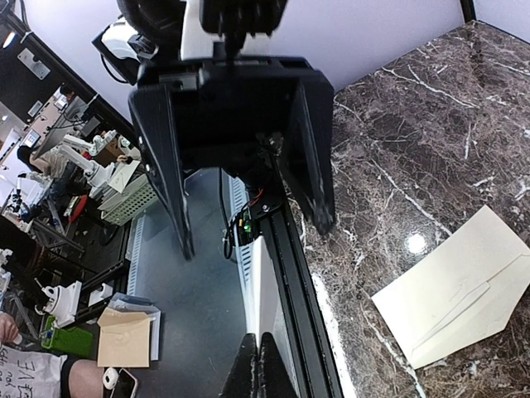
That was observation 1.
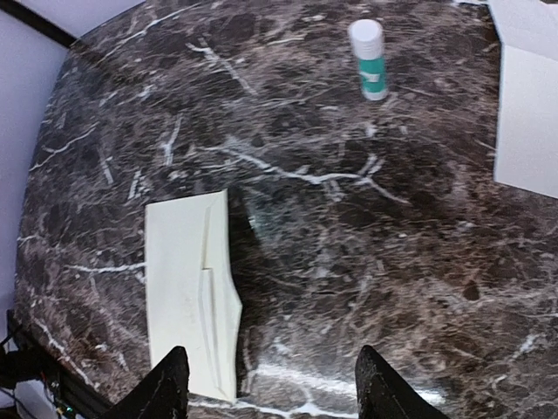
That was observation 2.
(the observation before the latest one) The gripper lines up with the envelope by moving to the right.
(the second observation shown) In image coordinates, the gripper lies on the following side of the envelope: right.
